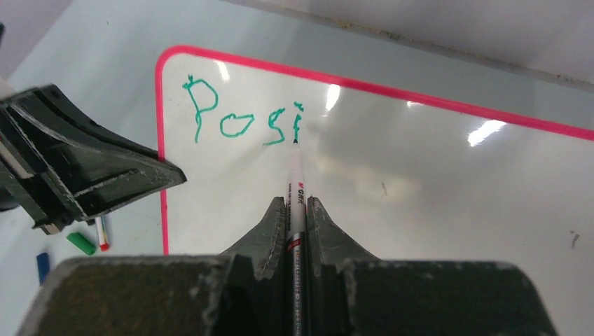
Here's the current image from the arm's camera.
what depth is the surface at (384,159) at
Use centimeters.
It's about 20.9 cm away.
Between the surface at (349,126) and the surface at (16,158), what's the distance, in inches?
It comes to 8.9 in.
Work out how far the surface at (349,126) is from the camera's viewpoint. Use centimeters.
20.5 cm from the camera.
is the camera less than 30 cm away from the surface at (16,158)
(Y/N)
Y
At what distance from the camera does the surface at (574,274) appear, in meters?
Maybe 0.208 m.
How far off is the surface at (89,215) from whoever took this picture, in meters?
The surface at (89,215) sits about 0.238 m away.
